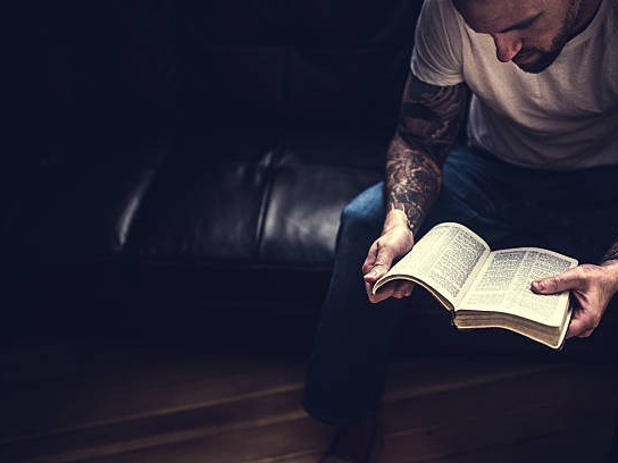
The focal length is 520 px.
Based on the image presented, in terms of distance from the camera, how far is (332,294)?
1007 millimetres

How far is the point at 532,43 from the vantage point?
0.88 m

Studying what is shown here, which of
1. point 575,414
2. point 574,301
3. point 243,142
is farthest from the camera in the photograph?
point 243,142

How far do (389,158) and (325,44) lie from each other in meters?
0.46

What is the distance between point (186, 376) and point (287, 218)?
0.53 m

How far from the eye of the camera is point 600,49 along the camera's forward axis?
890 millimetres

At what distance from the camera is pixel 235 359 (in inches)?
56.8

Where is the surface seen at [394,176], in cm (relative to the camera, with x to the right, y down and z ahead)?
(17, -11, 106)

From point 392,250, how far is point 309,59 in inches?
29.2

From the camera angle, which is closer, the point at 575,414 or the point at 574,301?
the point at 574,301

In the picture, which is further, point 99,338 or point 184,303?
point 99,338

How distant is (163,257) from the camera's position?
1214 millimetres

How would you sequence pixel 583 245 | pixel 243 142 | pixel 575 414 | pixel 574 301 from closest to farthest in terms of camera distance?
pixel 574 301
pixel 583 245
pixel 575 414
pixel 243 142

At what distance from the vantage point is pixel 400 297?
3.12ft

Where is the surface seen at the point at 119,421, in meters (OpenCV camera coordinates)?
(-0.47, 0.47, 1.31)

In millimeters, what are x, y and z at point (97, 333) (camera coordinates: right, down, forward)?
(-605, 291, 1519)

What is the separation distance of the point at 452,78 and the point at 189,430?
1.00m

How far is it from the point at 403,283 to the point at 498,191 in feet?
1.27

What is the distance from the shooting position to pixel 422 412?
1265 mm

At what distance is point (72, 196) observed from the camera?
1.33 m

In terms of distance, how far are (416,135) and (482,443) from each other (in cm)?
71

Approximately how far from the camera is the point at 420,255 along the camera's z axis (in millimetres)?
838

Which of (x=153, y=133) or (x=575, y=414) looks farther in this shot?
(x=153, y=133)
